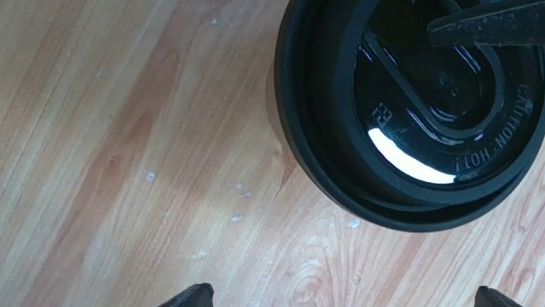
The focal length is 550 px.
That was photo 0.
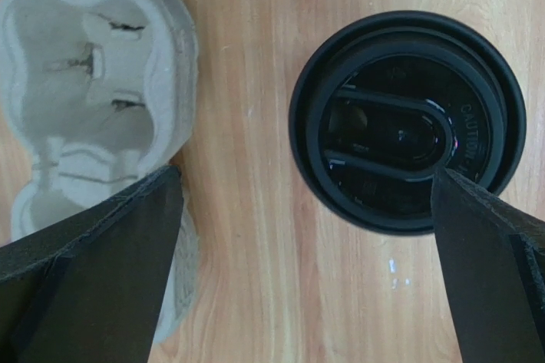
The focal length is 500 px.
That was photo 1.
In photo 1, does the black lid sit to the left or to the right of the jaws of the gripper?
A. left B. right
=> B
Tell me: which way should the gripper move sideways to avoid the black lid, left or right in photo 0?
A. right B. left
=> B
